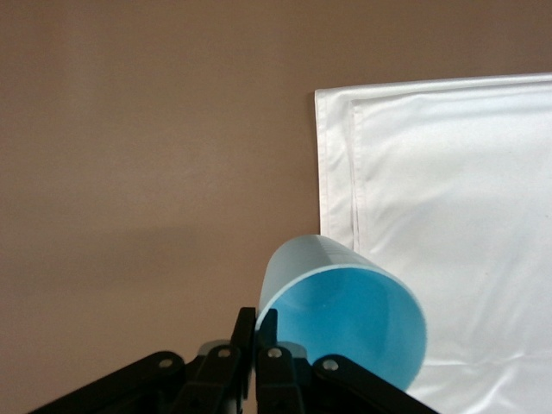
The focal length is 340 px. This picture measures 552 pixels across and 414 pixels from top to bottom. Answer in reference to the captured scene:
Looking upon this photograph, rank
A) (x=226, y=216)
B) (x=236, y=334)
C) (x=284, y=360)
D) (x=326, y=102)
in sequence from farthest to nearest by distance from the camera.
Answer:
(x=226, y=216) → (x=326, y=102) → (x=236, y=334) → (x=284, y=360)

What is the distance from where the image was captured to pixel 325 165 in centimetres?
41.4

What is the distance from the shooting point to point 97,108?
0.414 m

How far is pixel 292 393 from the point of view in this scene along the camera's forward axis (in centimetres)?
9.0

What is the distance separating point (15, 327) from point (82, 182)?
0.724 feet

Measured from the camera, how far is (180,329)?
1.457ft

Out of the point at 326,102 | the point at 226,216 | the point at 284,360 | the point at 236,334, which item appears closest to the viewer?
the point at 284,360

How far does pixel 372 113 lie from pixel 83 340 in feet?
1.572

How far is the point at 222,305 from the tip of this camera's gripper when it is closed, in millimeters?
289

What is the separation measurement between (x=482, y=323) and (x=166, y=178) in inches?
17.72

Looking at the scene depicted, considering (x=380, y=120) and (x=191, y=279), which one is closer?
(x=380, y=120)

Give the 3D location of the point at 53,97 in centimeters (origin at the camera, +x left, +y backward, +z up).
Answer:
(28.1, -41.3, 14.1)

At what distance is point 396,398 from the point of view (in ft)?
0.307

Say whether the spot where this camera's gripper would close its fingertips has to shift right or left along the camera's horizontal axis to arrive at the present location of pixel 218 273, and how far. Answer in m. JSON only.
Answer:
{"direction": "left", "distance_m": 0.068}

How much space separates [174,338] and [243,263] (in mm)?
140

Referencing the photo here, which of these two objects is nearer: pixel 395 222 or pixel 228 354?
pixel 228 354

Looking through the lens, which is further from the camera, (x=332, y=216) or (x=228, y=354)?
(x=332, y=216)

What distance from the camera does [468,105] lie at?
40.0 centimetres

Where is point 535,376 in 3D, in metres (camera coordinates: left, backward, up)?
(-0.340, -0.441, -0.220)

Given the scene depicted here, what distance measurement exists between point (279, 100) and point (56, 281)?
1.230ft

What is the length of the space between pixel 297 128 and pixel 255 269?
18.7cm

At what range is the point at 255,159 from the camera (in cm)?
41.7

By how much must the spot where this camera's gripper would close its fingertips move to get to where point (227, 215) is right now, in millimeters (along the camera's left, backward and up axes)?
(55, -262, 57)

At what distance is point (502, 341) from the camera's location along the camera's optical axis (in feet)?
1.430

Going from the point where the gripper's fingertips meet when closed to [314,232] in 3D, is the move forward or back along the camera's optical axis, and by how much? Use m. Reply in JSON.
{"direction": "forward", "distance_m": 0.262}

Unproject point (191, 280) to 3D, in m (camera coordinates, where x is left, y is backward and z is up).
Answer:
(0.115, -0.437, -0.091)

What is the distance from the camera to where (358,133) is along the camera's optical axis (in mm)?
406
